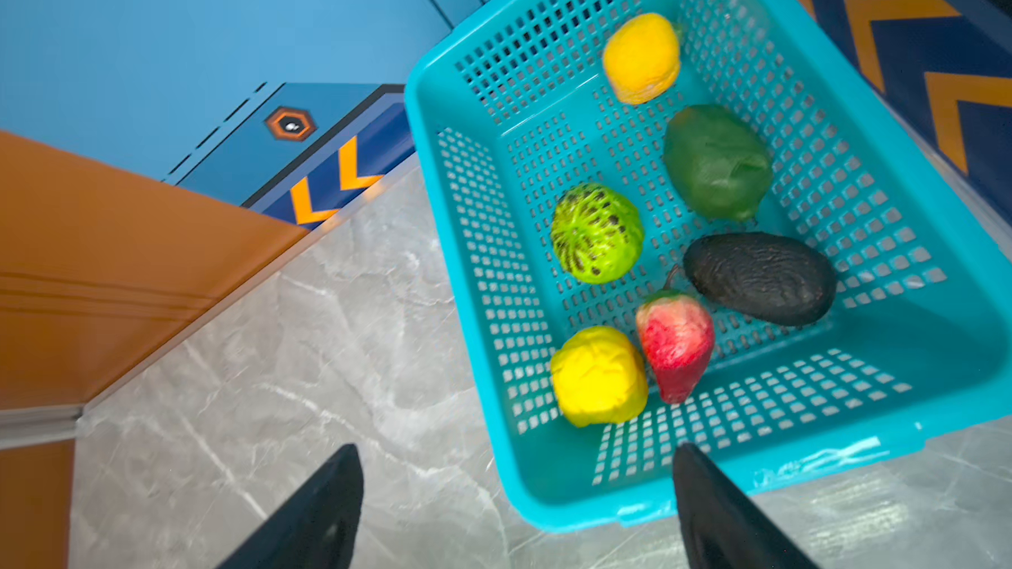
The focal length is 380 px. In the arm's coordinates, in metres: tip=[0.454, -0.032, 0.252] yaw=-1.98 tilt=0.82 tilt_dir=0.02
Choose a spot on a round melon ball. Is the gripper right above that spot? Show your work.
Round melon ball: pixel (596, 232)
Spot straight below the gripper: (625, 395)
Offset right in the picture: about -0.010 m
Offset up in the picture: about 0.104 m
Picture right, in the arm's axes = (cos(yaw), sin(yaw)) = (cos(-1.98), sin(-1.98)) = (-0.398, -0.917)
Picture up, in the arm's axes = (-sin(yaw), cos(yaw)) = (0.917, -0.398)
Move = offset right * picture right + offset up * picture up = -0.010 * (-0.398, -0.917) + 0.104 * (0.917, -0.398) = (0.099, -0.032) m
Goal = tip + move = (0.454, -0.032) + (0.099, -0.032) = (0.553, -0.064) m
Distance to move = sqrt(0.099^2 + (-0.032)^2) = 0.104 m
Lined up (within 0.02 m)? 0.104 >= 0.02, so no
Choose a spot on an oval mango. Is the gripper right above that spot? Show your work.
Oval mango: pixel (717, 160)
Spot straight below the gripper: (625, 395)
Offset right in the picture: about 0.074 m
Offset up in the picture: about 0.144 m
Picture right, in the arm's axes = (cos(yaw), sin(yaw)) = (cos(-1.98), sin(-1.98)) = (-0.398, -0.917)
Picture up, in the arm's axes = (-sin(yaw), cos(yaw)) = (0.917, -0.398)
Move = offset right * picture right + offset up * picture up = 0.074 * (-0.398, -0.917) + 0.144 * (0.917, -0.398) = (0.103, -0.125) m
Goal = tip + move = (0.454, -0.032) + (0.103, -0.125) = (0.557, -0.157) m
Distance to move = sqrt(0.103^2 + (-0.125)^2) = 0.162 m
Lined up (within 0.02 m)? 0.162 >= 0.02, so no
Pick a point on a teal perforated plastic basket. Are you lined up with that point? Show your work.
Teal perforated plastic basket: pixel (421, 118)
Spot straight below the gripper: (625, 395)
Offset right in the picture: about -0.145 m
Offset up in the picture: about 0.206 m
Picture right, in the arm's axes = (cos(yaw), sin(yaw)) = (cos(-1.98), sin(-1.98)) = (-0.398, -0.917)
Picture up, in the arm's axes = (-sin(yaw), cos(yaw)) = (0.917, -0.398)
Move = offset right * picture right + offset up * picture up = -0.145 * (-0.398, -0.917) + 0.206 * (0.917, -0.398) = (0.247, 0.051) m
Goal = tip + move = (0.454, -0.032) + (0.247, 0.051) = (0.701, 0.019) m
Distance to move = sqrt(0.247^2 + 0.051^2) = 0.252 m
Lined up (within 0.02 m)? 0.252 >= 0.02, so no
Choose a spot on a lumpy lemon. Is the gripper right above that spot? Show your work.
Lumpy lemon: pixel (597, 376)
Spot straight below the gripper: (625, 395)
Offset right in the picture: about -0.016 m
Offset up in the picture: about 0.012 m
Picture right, in the arm's axes = (cos(yaw), sin(yaw)) = (cos(-1.98), sin(-1.98)) = (-0.398, -0.917)
Picture up, in the arm's axes = (-sin(yaw), cos(yaw)) = (0.917, -0.398)
Move = offset right * picture right + offset up * picture up = -0.016 * (-0.398, -0.917) + 0.012 * (0.917, -0.398) = (0.017, 0.010) m
Goal = tip + move = (0.454, -0.032) + (0.017, 0.010) = (0.471, -0.022) m
Distance to move = sqrt(0.017^2 + 0.010^2) = 0.01972 m
Lined up (within 0.02 m)? 0.01972 < 0.02, so yes
